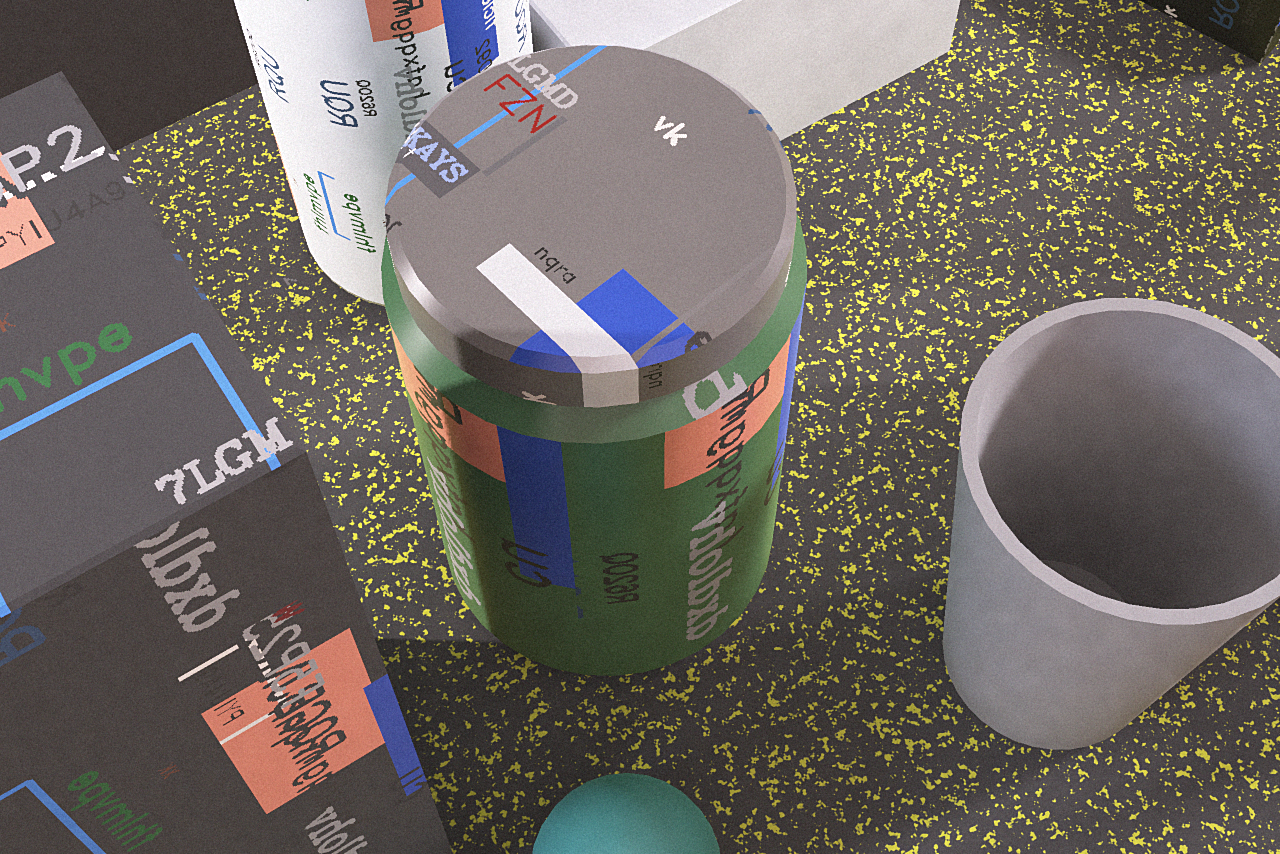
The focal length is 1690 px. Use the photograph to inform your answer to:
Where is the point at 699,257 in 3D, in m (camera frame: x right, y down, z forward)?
(0.010, -0.029, 0.291)

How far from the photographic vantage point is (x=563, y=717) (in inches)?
15.37

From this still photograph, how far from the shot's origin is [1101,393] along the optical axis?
353 mm

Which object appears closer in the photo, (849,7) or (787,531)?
(787,531)

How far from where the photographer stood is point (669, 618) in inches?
14.46

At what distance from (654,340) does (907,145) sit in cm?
21.5

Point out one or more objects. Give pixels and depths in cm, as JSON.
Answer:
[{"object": "jar", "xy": [598, 347], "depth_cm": 28.2}]

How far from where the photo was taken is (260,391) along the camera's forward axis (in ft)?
0.672

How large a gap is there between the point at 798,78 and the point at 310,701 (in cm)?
26.0

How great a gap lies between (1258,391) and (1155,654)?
57mm

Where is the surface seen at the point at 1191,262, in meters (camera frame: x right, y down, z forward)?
(0.148, -0.044, 0.454)

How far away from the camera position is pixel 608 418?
29.5 centimetres

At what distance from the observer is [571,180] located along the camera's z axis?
300 mm

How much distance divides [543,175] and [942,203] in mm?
193

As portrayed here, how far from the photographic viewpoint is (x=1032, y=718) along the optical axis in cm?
36.7

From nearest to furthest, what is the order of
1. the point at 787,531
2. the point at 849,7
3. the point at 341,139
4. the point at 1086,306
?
1. the point at 1086,306
2. the point at 341,139
3. the point at 787,531
4. the point at 849,7

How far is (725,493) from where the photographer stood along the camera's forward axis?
0.331 metres

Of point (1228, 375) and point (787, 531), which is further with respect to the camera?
point (787, 531)
